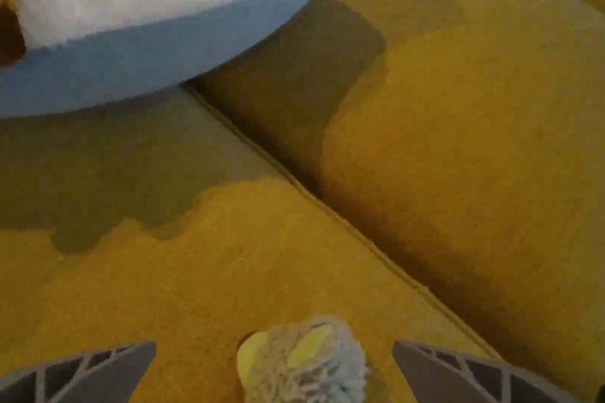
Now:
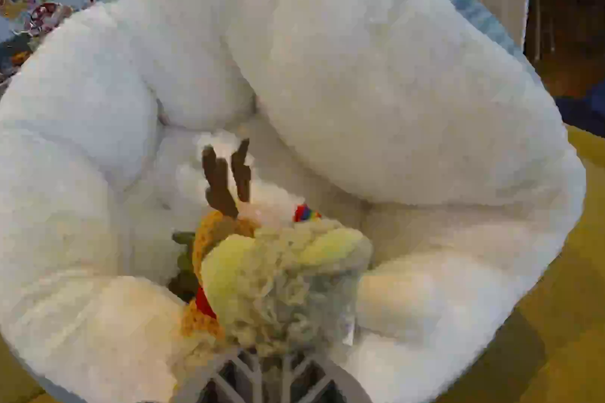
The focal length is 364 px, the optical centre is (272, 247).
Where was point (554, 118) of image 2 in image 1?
out of view
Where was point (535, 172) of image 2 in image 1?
out of view
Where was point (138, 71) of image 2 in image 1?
out of view
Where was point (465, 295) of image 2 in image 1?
out of view
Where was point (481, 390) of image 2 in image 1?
[314, 81]
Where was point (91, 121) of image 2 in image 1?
out of view
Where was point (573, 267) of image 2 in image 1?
out of view
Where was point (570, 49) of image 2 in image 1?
out of view
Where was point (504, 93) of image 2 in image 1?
out of view
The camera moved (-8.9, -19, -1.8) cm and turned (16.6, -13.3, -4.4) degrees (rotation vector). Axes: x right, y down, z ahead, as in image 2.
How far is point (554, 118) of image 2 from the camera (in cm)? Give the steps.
Same point in image 1: out of view, so can't triangulate
Depth ~ 26.0 cm
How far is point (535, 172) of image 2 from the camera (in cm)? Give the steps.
Same point in image 1: out of view, so can't triangulate
Depth ~ 27.5 cm
